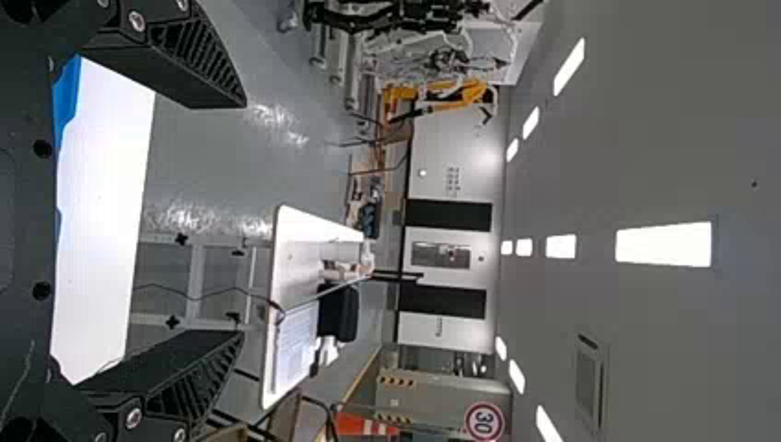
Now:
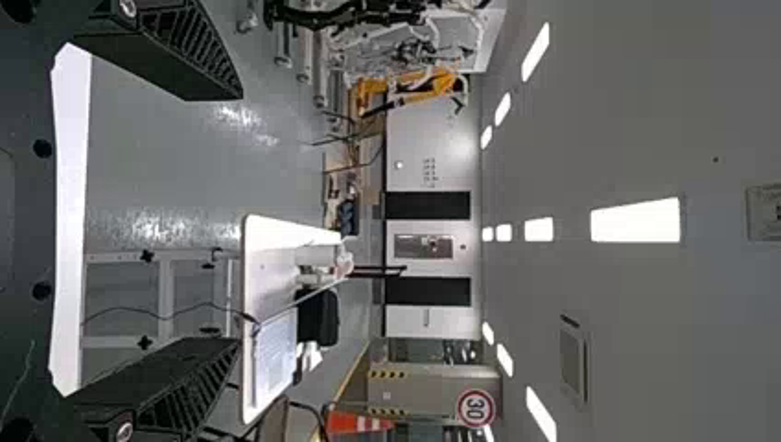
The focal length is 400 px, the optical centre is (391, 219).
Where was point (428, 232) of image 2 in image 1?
[446, 242]
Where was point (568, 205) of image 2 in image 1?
[592, 223]
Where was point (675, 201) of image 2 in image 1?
[707, 226]
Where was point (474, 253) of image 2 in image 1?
[491, 265]
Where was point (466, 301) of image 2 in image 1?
[481, 314]
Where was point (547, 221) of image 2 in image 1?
[570, 239]
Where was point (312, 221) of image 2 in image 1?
[337, 220]
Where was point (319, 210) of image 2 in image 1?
[342, 211]
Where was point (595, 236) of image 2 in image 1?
[620, 256]
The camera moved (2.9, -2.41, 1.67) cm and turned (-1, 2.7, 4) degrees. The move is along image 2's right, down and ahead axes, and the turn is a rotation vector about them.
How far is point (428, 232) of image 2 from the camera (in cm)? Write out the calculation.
Match in image 1: (446, 242)
Lens distortion: small
Corrected for the turn = (446, 242) rotated by (1, -2.7, -4) degrees = (428, 232)
Shift in x = 428 - 428 = 0 px, too small to triangulate
Depth ≈ 960.4 cm
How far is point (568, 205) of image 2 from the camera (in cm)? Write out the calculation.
Match in image 1: (592, 223)
Lens distortion: small
Corrected for the turn = (592, 223) rotated by (1, -2.7, -4) degrees = (569, 203)
Shift in y = 203 - 205 = -2 px, too small to triangulate
Depth ≈ 429.0 cm
